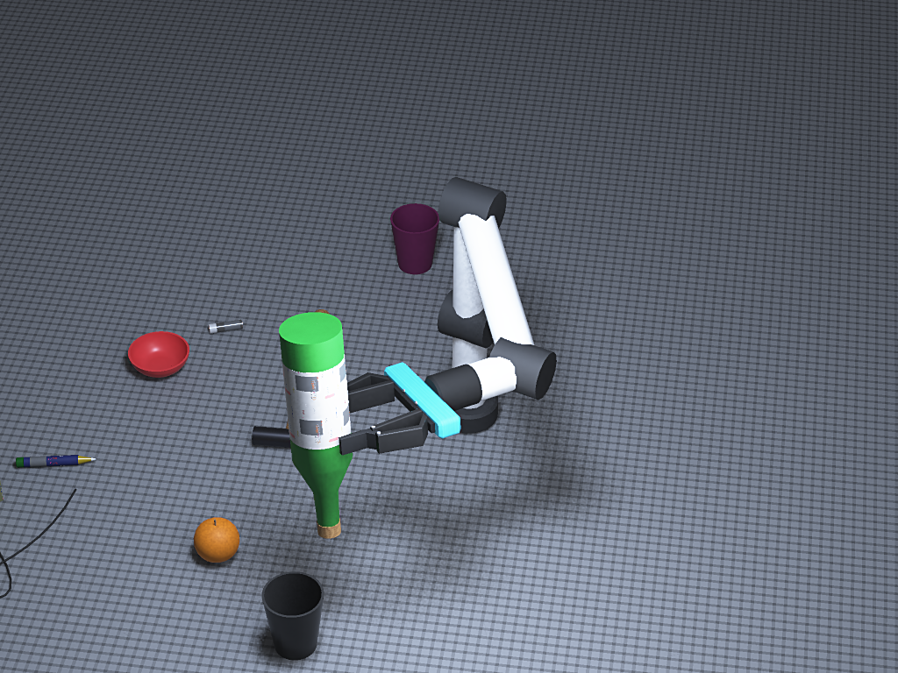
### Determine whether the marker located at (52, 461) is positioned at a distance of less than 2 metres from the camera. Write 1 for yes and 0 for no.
0

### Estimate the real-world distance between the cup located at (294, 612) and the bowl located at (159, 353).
0.58 metres

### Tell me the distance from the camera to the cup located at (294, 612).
2.93 metres

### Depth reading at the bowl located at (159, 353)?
3.35 metres

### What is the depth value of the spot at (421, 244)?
3.46 metres

